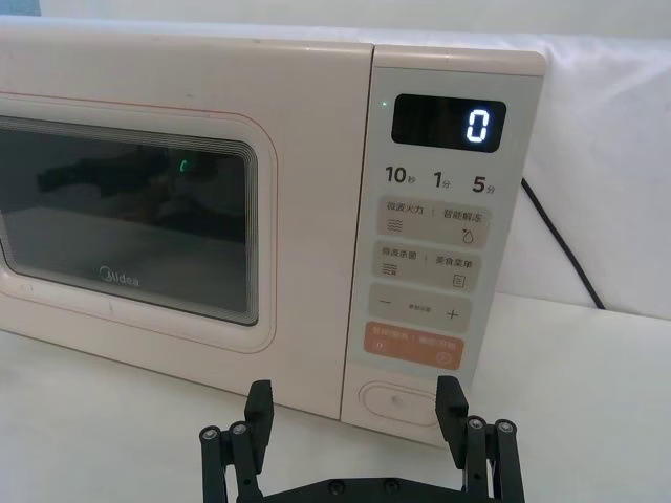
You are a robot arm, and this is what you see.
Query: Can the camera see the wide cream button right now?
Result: yes
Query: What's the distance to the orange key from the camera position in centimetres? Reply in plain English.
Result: 25.5 centimetres, roughly.
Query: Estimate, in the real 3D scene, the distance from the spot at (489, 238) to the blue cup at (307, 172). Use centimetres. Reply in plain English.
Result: I can't answer that: there isn't a blue cup in the photo.
